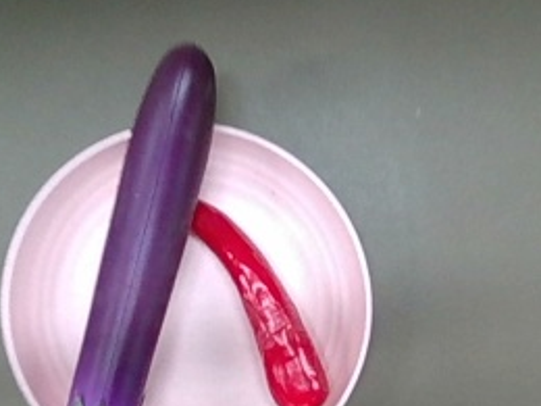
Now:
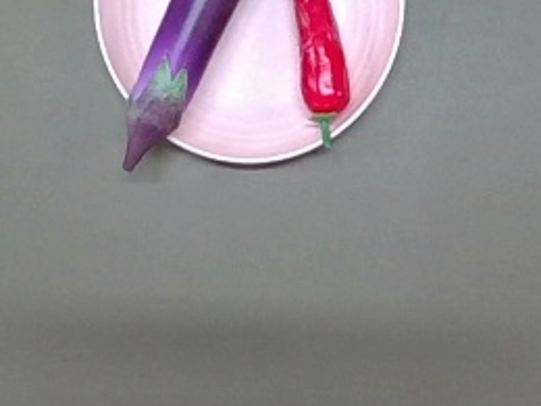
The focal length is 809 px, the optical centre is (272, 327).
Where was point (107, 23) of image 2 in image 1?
[22, 363]
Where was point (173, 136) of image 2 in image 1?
out of view
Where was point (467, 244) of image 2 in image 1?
out of view
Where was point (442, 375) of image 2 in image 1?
out of view
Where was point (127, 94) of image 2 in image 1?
out of view
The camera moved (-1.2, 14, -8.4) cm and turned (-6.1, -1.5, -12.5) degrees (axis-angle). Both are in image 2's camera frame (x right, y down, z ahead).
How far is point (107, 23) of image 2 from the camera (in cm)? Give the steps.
Match in image 1: (22, 363)
Lens distortion: small
Without the rotation = (22, 363) rotated by (6.1, 1.5, 12.5) degrees = (51, 225)
Shift in y = 225 − 23 = 202 px
Pixels from centre = 225 − 327 = -102 px
Depth = (focal length × move down − pixels from centre × move ahead) ÷ shift = (809 × 14 − (-102) × (-8.4)) ÷ 202 = (11326 − 856.8) ÷ 202 = 10469.2 ÷ 202 = 51.8 cm
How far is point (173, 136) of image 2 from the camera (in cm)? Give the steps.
Match in image 1: out of view, so can't triangulate
Depth ≈ 53.2 cm
